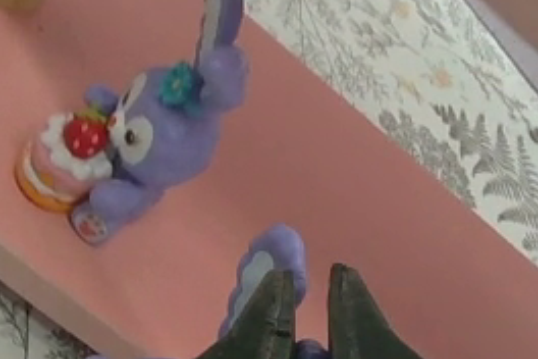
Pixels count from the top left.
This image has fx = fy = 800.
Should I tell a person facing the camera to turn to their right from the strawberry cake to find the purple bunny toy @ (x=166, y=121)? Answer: no
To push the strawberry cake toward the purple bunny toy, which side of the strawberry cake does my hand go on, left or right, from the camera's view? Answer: left
